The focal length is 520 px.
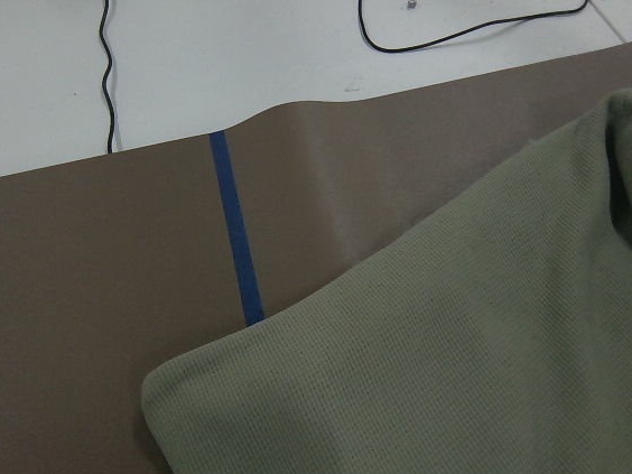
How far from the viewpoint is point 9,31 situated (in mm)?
548

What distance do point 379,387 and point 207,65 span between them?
0.389m

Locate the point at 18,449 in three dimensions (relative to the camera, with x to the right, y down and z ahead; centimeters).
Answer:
(-14.0, 10.0, 24.2)

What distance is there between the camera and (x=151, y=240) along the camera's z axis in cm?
29.8

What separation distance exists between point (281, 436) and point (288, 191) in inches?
5.46

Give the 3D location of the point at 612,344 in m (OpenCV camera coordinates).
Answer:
(0.146, 0.053, 0.259)

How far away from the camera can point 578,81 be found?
352mm

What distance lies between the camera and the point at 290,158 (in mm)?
322

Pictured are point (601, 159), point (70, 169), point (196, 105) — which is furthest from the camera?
point (196, 105)

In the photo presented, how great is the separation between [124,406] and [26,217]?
136mm

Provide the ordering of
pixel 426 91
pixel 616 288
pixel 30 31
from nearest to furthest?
1. pixel 616 288
2. pixel 426 91
3. pixel 30 31

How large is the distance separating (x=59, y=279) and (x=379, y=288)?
176 mm

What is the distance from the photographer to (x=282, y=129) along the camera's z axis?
1.086 ft

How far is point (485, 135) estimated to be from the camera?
1.084ft

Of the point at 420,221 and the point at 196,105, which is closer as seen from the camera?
the point at 420,221

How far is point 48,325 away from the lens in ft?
0.899

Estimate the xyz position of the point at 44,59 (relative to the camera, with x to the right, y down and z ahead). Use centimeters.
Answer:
(-27.8, -18.1, 52.7)

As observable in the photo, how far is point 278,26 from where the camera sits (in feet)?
1.795

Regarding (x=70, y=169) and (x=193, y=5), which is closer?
(x=70, y=169)

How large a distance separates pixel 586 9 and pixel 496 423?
495 millimetres

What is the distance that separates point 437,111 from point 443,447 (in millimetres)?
206

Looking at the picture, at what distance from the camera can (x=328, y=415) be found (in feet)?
0.803

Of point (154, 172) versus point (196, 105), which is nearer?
point (154, 172)
